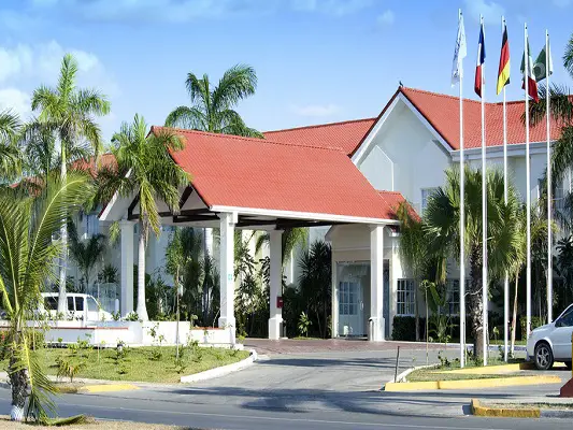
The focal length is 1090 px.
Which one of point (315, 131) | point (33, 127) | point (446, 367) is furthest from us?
point (315, 131)

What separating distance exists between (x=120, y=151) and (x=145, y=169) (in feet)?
3.00

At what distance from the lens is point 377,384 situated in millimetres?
23857

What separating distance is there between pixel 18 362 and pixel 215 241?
35.1 m

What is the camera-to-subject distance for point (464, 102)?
1768 inches

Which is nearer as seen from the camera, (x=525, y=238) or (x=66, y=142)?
(x=525, y=238)

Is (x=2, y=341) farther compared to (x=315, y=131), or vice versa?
(x=315, y=131)

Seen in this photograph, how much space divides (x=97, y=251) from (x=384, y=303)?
1856 cm

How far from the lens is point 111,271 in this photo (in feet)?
176

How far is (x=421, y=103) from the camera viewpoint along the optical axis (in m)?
42.1

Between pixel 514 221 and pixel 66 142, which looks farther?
pixel 66 142

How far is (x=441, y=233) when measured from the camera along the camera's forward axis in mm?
26669

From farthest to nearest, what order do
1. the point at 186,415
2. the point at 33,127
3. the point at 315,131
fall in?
1. the point at 315,131
2. the point at 33,127
3. the point at 186,415

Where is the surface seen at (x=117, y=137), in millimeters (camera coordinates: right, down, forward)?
(-5106, -2358, 33112)

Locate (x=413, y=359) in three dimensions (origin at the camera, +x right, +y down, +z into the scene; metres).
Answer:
(3.20, 3.65, 27.55)

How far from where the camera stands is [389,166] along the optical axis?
4268 centimetres

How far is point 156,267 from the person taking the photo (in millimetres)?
52529

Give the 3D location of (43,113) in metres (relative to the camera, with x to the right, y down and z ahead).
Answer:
(-8.45, -3.53, 38.08)

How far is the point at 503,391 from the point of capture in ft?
69.5

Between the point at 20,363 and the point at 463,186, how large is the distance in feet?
43.2

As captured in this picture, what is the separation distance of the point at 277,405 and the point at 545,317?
17.8m

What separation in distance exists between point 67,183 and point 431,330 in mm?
23080

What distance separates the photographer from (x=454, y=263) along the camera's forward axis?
3954cm
